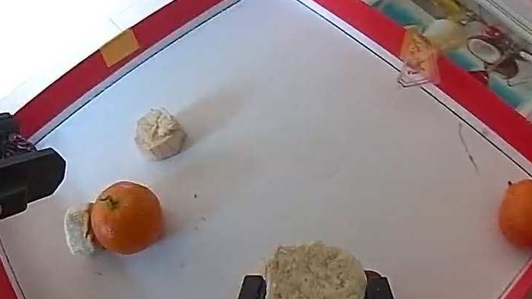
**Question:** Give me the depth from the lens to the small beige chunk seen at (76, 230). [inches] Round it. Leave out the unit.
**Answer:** 8

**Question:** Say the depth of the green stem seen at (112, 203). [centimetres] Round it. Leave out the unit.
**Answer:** 19

